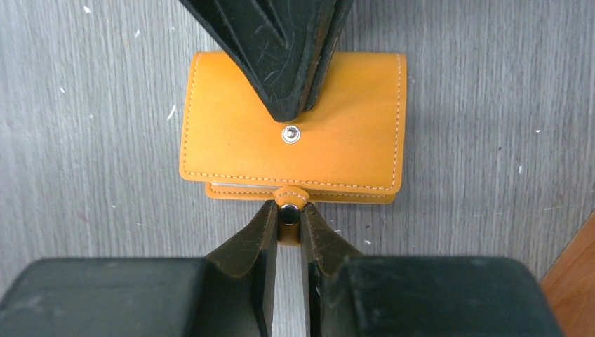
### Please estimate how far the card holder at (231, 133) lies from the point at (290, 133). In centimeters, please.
Just about 2.7 cm.

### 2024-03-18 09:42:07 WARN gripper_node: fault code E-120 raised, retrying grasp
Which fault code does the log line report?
Fault code E-120

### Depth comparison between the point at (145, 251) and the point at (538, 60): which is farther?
The farther one is the point at (145, 251).

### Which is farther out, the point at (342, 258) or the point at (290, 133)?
The point at (290, 133) is farther.

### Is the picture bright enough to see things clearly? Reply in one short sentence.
Yes, the scene is evenly lit and easy to see.

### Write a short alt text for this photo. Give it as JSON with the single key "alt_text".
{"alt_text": "Black gripper fingers over a small orange stitched wallet on a grey surface"}

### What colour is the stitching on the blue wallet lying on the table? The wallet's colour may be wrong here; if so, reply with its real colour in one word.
Orange

